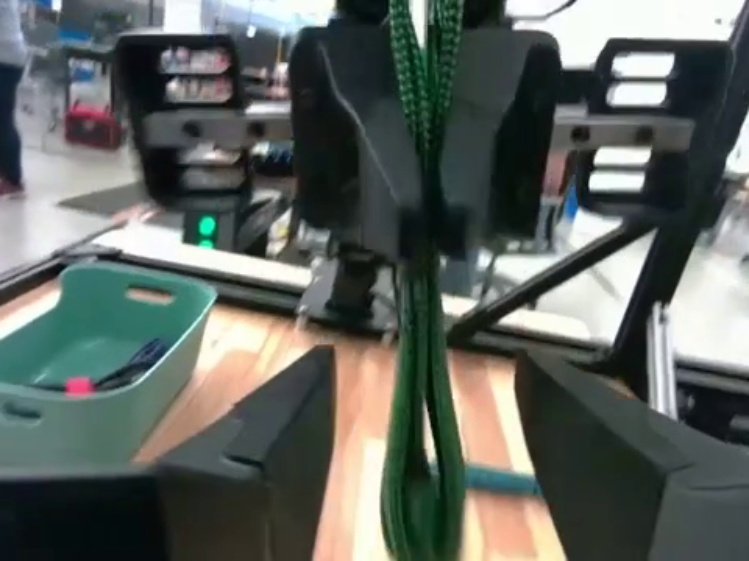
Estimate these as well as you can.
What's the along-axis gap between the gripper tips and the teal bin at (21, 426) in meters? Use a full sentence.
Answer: The gripper's remaining advance to be level with the teal bin at (21, 426) is 0.168 m.
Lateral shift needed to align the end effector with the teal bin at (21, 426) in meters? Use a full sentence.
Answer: The lateral offset of the teal bin at (21, 426) from the gripper fingertips is 0.245 m left.
